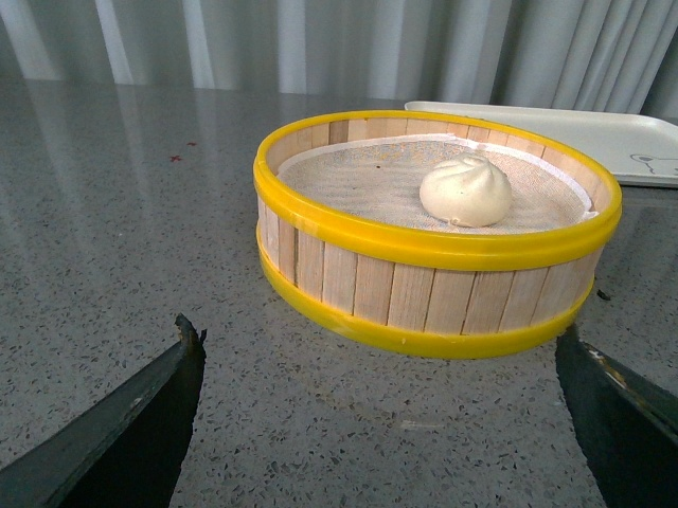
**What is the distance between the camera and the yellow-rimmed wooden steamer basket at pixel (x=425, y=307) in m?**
~0.193 m

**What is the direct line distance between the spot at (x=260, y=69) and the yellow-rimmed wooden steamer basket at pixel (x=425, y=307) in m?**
~0.648 m

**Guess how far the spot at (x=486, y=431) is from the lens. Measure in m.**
~0.175 m

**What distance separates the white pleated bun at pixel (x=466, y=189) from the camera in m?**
~0.255 m

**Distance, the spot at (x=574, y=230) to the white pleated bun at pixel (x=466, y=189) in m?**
~0.077 m

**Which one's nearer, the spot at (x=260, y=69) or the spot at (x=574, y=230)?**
The spot at (x=574, y=230)

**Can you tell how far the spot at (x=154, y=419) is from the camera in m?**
~0.076 m

